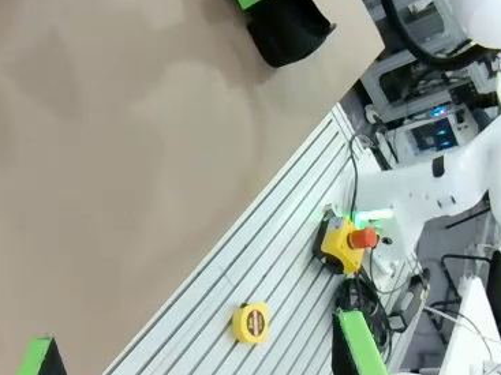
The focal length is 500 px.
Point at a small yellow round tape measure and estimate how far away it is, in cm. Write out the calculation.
Location: (251, 323)
Opposite edges: (249, 303), (249, 344)
Size in pixels = 344 - 303 = 41 px
Actual size ~ 6.0 cm
Distance = focal length * actual size / size in pixels = 500 * 6.0 / 41 = 73.2 cm
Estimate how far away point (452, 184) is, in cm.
81.0
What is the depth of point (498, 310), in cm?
243.9
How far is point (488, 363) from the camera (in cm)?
109.0
